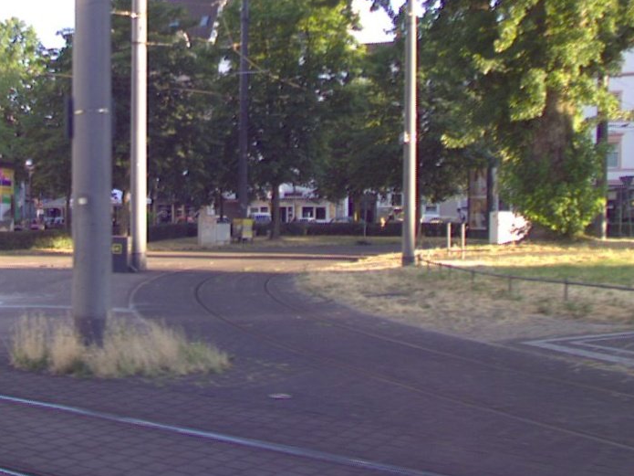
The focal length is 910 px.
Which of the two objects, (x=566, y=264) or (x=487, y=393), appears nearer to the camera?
(x=487, y=393)

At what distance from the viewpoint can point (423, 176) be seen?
50103 millimetres

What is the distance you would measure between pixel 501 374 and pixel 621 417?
2.06 metres

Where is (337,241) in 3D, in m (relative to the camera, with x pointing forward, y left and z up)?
(48.73, -0.87, -0.17)

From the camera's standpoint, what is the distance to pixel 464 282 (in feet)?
66.4

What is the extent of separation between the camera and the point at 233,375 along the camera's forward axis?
9.50 m

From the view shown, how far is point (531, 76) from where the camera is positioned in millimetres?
27243

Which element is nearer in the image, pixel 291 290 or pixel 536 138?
pixel 291 290

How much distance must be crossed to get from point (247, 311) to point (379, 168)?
3401 centimetres

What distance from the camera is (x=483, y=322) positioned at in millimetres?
13937

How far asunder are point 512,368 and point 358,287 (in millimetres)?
9685

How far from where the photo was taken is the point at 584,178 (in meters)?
30.0

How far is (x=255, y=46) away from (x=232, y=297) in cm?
2986

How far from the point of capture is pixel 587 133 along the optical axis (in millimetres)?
30845

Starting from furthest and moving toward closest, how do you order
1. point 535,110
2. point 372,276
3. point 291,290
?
point 535,110 > point 372,276 > point 291,290

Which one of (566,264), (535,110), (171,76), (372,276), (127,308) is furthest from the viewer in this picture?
(171,76)

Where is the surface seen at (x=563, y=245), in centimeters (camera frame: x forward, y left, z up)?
(3003, -723, -20)

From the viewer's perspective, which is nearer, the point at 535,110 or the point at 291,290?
the point at 291,290

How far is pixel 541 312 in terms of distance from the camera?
46.5 feet

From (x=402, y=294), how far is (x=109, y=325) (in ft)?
21.0

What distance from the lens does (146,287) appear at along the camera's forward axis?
19.9m

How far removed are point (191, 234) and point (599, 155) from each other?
25.2 meters

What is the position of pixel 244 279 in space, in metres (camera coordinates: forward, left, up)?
(23.51, 1.88, -1.02)
